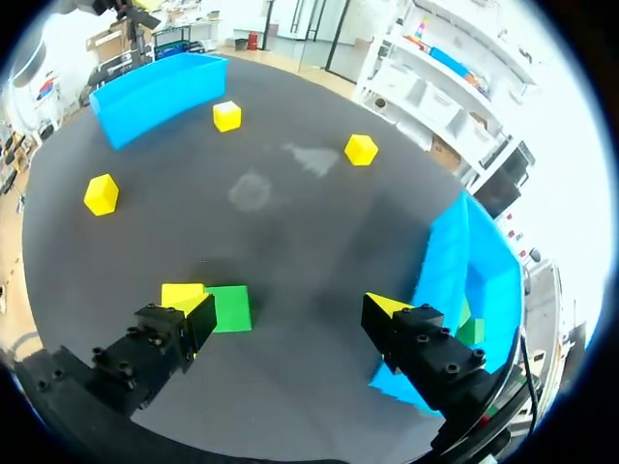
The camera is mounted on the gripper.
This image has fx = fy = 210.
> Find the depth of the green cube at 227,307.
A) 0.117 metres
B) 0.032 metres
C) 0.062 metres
A
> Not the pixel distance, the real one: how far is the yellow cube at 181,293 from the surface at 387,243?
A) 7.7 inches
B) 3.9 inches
A
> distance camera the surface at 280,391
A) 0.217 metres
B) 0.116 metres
B
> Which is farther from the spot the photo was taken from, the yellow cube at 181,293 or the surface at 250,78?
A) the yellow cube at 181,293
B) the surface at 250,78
B
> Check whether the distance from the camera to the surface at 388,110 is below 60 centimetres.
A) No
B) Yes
A
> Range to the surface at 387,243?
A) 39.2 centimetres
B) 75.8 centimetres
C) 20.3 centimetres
C
